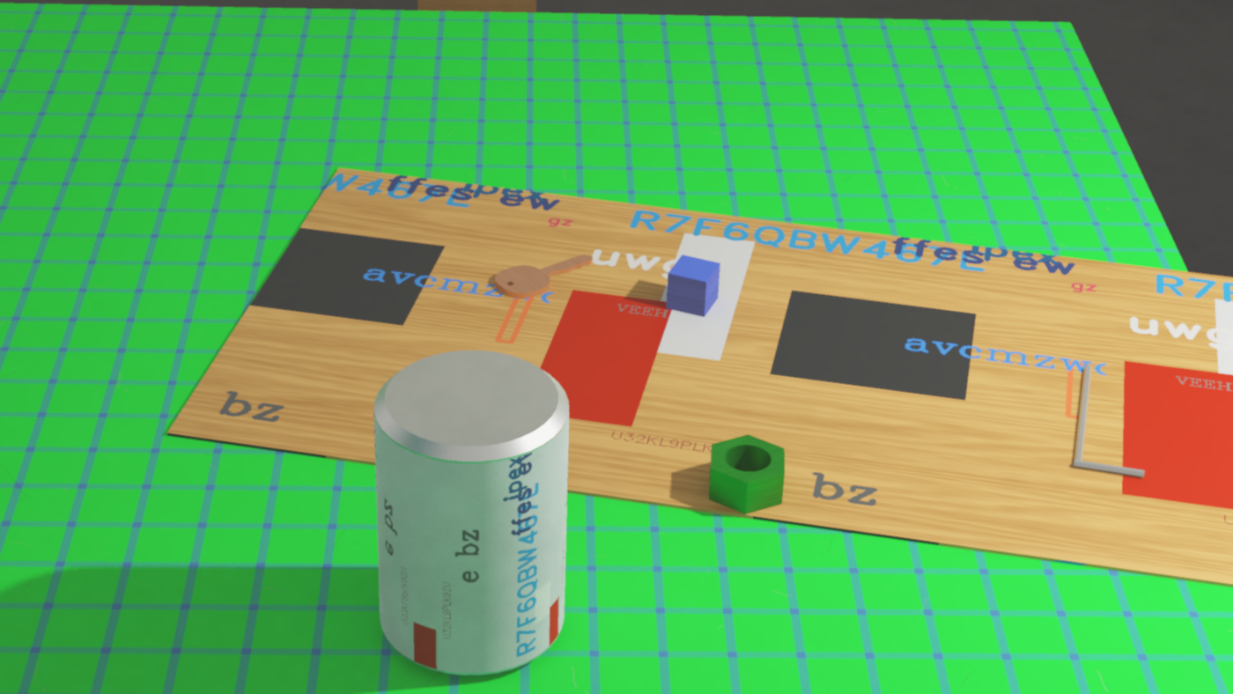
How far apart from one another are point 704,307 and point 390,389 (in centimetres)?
29.0

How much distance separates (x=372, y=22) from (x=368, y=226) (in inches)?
10.27

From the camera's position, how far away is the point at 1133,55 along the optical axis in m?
3.519

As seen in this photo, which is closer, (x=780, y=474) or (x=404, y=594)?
(x=404, y=594)

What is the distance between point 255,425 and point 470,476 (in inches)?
8.84

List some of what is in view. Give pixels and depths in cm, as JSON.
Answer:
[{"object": "nut", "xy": [747, 474], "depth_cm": 99.1}, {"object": "block", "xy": [693, 285], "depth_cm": 112.6}]

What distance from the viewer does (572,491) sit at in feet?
3.303

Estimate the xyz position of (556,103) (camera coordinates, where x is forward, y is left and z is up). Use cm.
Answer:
(133.2, 3.5, 14.1)

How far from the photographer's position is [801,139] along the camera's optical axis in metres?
1.303

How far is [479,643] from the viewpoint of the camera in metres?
0.888

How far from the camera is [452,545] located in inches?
33.96

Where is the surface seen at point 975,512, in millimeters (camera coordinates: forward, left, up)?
(1002, -157, -72)

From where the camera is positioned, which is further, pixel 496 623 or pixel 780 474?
pixel 780 474

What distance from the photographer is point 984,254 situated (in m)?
1.195

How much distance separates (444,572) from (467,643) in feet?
0.113

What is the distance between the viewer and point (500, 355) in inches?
35.28

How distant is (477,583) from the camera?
34.33 inches

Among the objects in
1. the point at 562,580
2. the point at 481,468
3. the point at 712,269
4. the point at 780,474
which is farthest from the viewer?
the point at 712,269
